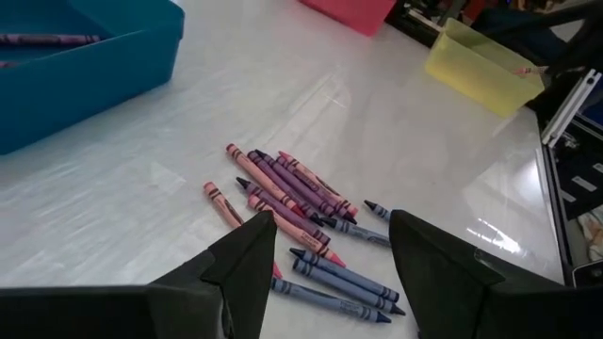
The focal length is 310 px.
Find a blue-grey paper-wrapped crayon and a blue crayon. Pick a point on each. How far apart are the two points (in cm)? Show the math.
Blue-grey paper-wrapped crayon: pixel (306, 255), depth ≈ 22.1 cm
Blue crayon: pixel (281, 286), depth ≈ 20.4 cm
Offset across the image ≈ 2.4 cm
Depth offset = 22.1 - 20.4 = 1.7 cm
Total distance = √(offset across the image² + depth offset²) = √(2.4² + 1.7²) = 2.9 cm
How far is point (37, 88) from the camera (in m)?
0.187
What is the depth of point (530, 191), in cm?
40.7
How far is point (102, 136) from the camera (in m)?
0.236
